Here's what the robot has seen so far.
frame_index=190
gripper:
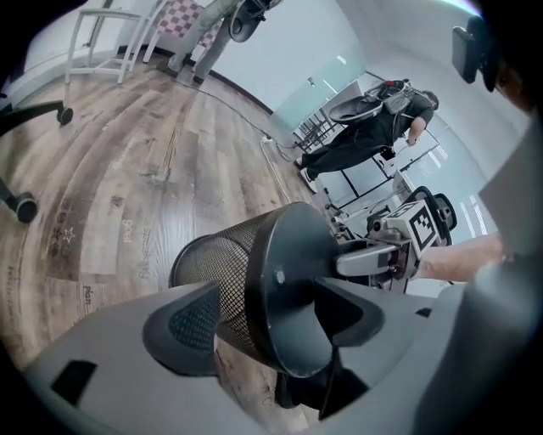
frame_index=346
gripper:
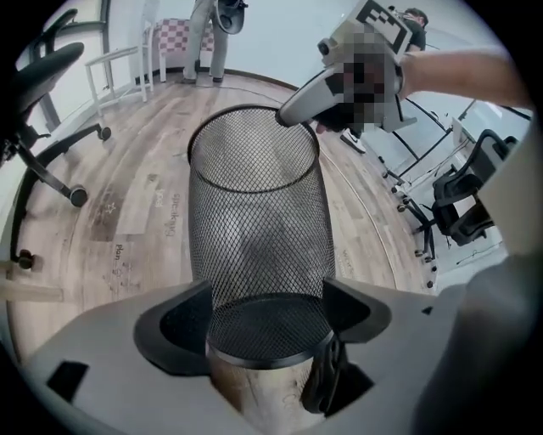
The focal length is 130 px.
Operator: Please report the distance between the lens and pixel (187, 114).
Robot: 50.1 centimeters.
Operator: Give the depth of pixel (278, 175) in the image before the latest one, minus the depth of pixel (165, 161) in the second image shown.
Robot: 61.2 centimeters.
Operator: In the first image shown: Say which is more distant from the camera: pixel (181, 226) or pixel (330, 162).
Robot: Pixel (330, 162).
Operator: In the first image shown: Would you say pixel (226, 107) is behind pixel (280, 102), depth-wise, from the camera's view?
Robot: No.
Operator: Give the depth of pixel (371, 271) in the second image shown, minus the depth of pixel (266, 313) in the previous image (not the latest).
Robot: 30.3 centimeters.
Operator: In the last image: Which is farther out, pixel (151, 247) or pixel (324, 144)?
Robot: Pixel (324, 144).
